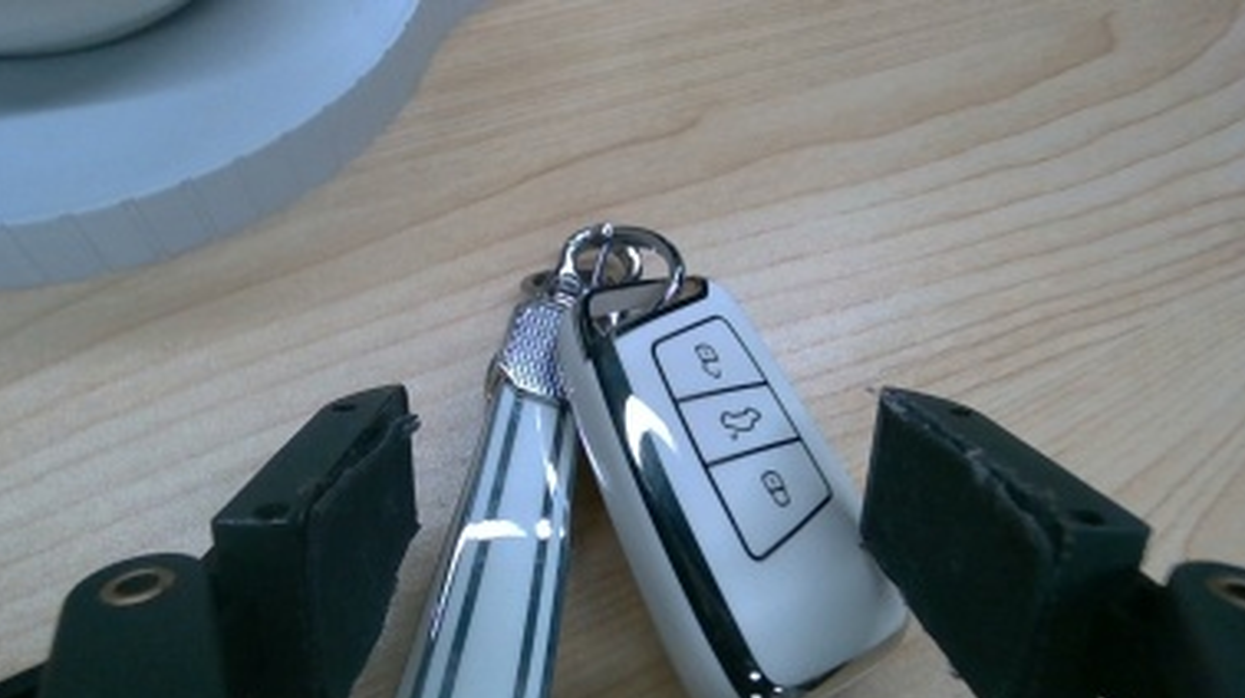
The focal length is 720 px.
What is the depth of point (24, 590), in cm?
10.6
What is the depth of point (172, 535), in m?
0.111
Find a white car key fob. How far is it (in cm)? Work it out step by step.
Pixel: (775, 600)
Opposite edges: (608, 504), (808, 420)
Span in pixels = √((808 - 608)² + (504 - 420)²) = 217 px
True span ≈ 3.0 cm
Distance from the camera = focal length × true span / span in pixels = 720 × 3.0 / 217 = 10.0 cm
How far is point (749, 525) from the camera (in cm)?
9.8
